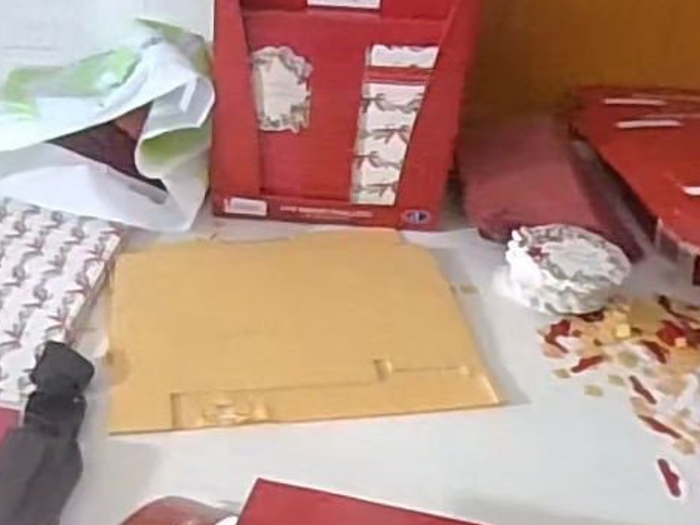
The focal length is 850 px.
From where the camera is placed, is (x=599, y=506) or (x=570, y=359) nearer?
(x=599, y=506)

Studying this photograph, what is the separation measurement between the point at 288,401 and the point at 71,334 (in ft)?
0.540

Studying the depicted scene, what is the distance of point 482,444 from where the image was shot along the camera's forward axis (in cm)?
57.2

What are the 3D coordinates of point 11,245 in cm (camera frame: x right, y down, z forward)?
(-27.7, -1.4, 66.8)

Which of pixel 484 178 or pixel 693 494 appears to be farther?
pixel 484 178

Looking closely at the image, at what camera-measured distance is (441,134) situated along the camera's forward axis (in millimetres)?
707

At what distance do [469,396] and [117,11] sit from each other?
1.885ft

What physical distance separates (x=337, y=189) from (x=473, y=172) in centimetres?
11.6

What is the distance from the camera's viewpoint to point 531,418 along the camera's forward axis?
0.590m

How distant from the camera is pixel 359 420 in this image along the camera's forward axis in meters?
0.571

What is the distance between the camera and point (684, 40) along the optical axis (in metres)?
0.931

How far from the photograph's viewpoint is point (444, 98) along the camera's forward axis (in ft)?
2.248

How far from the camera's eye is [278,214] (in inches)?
29.43

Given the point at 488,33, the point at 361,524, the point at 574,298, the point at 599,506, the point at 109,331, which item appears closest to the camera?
the point at 361,524

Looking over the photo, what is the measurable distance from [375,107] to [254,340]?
0.217 meters

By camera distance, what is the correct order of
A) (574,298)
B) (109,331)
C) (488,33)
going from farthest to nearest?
1. (488,33)
2. (574,298)
3. (109,331)

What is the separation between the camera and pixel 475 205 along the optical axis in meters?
0.726

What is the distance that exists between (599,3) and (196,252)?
1.640 ft

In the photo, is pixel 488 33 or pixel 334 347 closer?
pixel 334 347

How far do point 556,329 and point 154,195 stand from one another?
1.117 ft

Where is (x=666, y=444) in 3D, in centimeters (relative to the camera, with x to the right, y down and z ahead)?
(19.6, 11.5, 57.9)

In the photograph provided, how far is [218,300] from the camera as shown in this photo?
65.0 centimetres

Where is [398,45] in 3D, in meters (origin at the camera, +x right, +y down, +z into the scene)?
(0.035, -0.168, 0.672)
